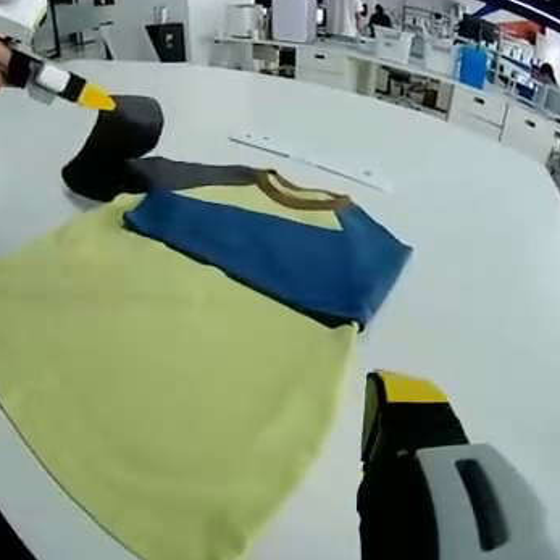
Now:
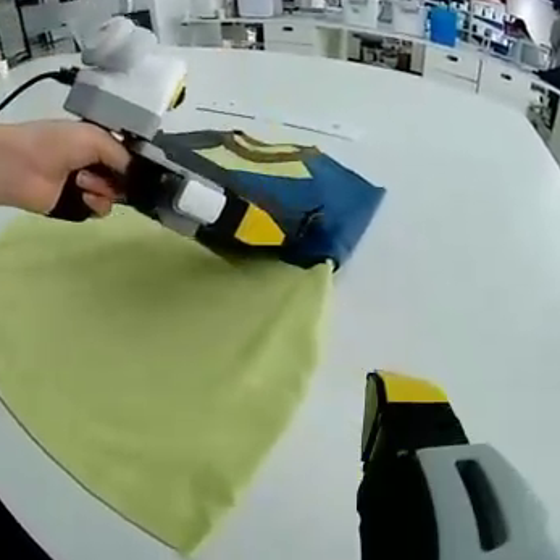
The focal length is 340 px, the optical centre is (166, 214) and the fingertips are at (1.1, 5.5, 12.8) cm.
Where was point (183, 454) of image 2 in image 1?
[198, 500]
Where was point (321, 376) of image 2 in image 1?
[338, 435]
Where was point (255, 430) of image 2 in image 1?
[270, 481]
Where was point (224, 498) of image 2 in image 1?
[235, 546]
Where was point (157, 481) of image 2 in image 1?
[170, 524]
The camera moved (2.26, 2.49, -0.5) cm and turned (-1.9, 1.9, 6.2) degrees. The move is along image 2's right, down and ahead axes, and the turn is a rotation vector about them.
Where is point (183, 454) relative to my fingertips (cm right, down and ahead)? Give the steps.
Match in image 1: (198, 500)
Lens distortion: too large to triangulate
Estimated depth ≈ 16.1 cm
Right of the camera ≈ 1.0 cm
Down from the camera ≈ 13.9 cm
Offset = (right, down, depth) − fingertips = (1.0, 13.9, 16.1) − (1.1, 5.5, 12.8) = (-0.1, 8.4, 3.3) cm
Is that point where the fingertips would close? no
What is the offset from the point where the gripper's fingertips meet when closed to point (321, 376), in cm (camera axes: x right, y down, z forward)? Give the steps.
Match in image 1: (338, 435)
Lens distortion: too large to triangulate
Estimated depth ≈ 18.7 cm
Right of the camera ≈ 10.2 cm
Down from the camera ≈ 10.6 cm
Offset = (right, down, depth) − fingertips = (10.2, 10.6, 18.7) − (1.1, 5.5, 12.8) = (9.1, 5.1, 5.9) cm
Is that point where the fingertips would close? no
